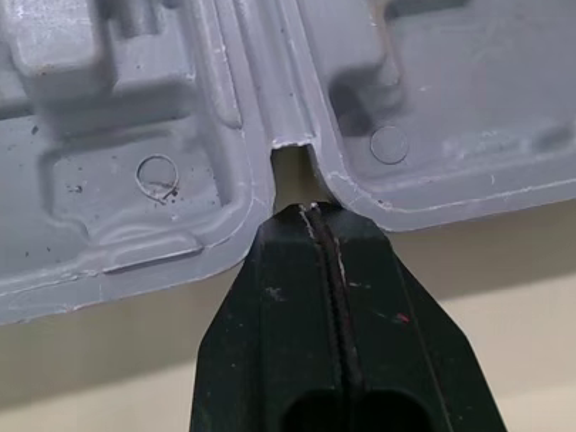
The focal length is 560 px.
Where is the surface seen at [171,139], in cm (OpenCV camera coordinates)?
(-2.3, -1.5, 10.9)

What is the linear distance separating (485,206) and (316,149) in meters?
0.031

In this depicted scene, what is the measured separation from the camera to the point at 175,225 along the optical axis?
0.324ft

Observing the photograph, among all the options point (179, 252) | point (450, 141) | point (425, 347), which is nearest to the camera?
point (425, 347)

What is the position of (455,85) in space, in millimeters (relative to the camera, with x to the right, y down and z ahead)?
(36, -28, 120)

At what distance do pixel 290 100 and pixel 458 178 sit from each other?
3.5 centimetres

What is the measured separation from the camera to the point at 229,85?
97 mm

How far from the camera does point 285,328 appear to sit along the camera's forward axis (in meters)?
0.065

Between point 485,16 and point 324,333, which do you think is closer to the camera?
point 324,333

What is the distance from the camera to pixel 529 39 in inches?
4.91

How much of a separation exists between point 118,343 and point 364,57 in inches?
2.74

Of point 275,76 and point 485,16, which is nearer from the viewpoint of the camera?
point 275,76

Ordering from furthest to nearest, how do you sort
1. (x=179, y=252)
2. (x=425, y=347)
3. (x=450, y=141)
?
1. (x=450, y=141)
2. (x=179, y=252)
3. (x=425, y=347)

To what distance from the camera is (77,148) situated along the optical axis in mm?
107

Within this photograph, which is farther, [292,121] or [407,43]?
[407,43]

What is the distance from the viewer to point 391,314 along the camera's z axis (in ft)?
0.220

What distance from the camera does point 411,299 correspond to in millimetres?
70

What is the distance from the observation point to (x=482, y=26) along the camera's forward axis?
0.406 feet

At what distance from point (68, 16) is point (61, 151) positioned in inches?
1.02

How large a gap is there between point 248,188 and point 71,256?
3.6cm

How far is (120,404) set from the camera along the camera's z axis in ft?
0.333

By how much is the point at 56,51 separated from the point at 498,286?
9.4 centimetres

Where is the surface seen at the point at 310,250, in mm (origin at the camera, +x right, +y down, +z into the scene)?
(3, 5, 80)
